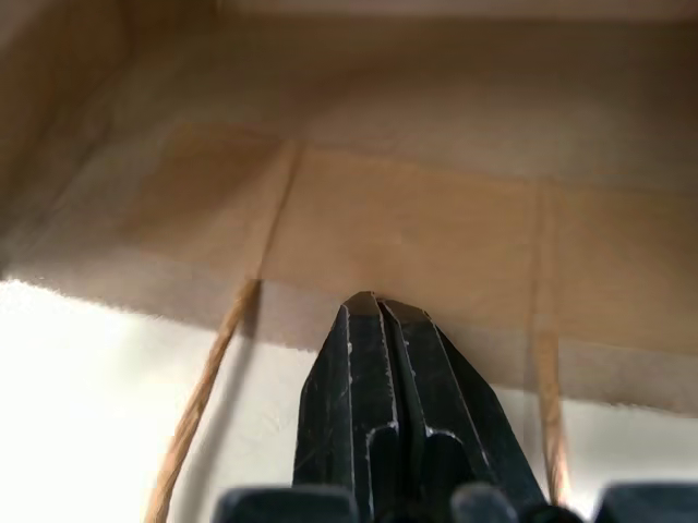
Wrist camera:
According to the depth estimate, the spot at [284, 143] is 130 millimeters from the camera.
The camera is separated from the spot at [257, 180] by 124 millimeters.
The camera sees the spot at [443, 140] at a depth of 124 millimeters.
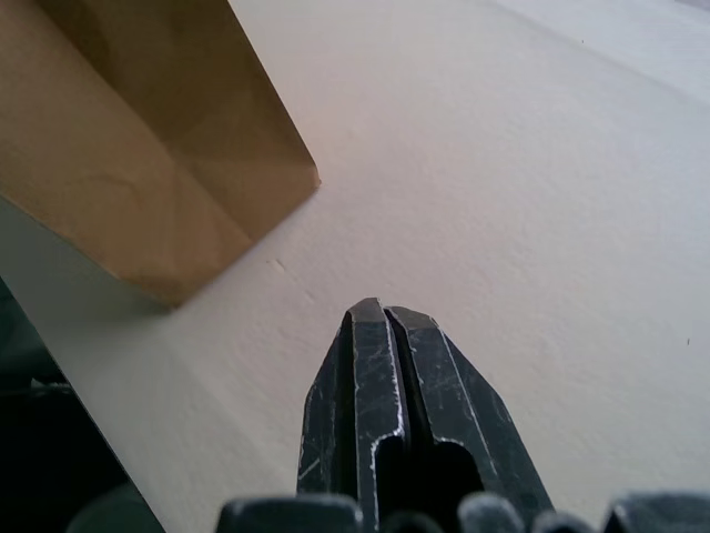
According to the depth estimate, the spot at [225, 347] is 179 millimeters from the camera.
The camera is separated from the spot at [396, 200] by 192 millimeters.
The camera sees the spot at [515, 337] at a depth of 156 millimeters.
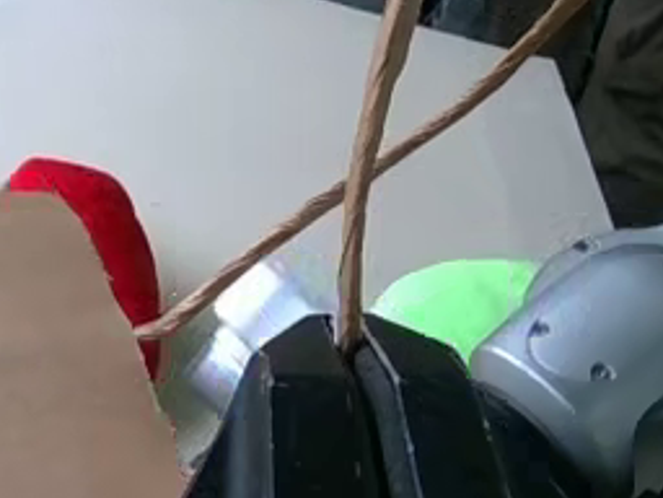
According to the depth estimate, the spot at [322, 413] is 74 millimeters from the camera.
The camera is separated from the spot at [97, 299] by 177 millimeters.
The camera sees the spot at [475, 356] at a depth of 230 millimeters.
